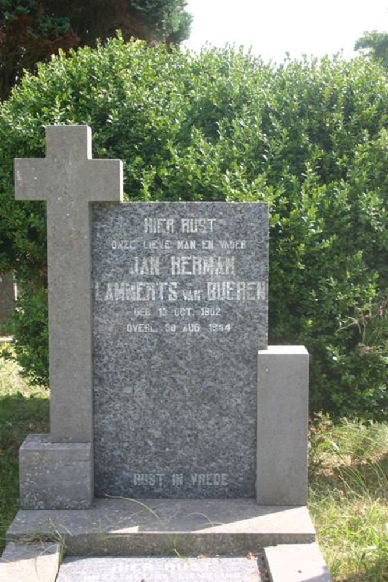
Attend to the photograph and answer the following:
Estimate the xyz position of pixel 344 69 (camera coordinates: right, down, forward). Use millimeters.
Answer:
(1235, -1821, 5508)

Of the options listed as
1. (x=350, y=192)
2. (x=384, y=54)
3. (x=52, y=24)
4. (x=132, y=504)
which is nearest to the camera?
(x=132, y=504)

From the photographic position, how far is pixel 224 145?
490 centimetres

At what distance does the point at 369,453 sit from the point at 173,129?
2812 millimetres

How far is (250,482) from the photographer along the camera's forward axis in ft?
13.0

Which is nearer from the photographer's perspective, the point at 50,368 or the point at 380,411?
the point at 50,368

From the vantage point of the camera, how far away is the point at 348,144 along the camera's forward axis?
16.7 feet

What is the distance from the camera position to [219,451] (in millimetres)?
3963

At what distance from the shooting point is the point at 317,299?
15.3 feet

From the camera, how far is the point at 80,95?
16.6 ft

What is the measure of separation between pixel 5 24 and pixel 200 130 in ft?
23.6

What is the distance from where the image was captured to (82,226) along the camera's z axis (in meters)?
3.79

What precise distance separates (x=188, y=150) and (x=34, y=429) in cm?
280

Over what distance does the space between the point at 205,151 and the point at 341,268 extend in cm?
128

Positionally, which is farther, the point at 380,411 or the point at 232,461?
the point at 380,411

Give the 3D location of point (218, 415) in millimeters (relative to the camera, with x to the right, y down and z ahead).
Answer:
(144, 731, 3941)

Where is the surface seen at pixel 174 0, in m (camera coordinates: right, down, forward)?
(-0.36, -5.32, 12.25)

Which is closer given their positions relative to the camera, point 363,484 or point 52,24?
point 363,484

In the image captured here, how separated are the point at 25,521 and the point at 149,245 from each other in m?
1.65

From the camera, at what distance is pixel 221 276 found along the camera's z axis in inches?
152

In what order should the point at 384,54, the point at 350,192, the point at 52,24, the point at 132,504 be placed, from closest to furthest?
the point at 132,504 < the point at 350,192 < the point at 52,24 < the point at 384,54

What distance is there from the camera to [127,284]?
12.7 ft

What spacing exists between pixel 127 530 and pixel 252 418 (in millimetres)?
966
